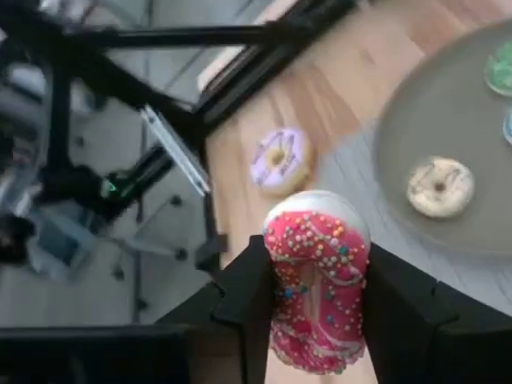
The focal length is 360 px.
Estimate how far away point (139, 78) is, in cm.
48.9
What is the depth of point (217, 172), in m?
0.52
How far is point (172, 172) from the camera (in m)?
0.60
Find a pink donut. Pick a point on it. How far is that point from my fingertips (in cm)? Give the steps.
Where the fingertips would meet: pixel (311, 249), depth ≈ 10.9 cm
Pink donut: pixel (316, 232), depth ≈ 8.6 cm
Ahead = object depth - fingertip depth = 8.6 - 10.9 = -2.3 cm
Right of the fingertips ≈ -0.1 cm
Down from the fingertips ≈ -0.8 cm
Total distance = √(ahead² + right² + down²) = √((-2.3)² + (-0.1)² + (-0.8)²) = 2.4 cm
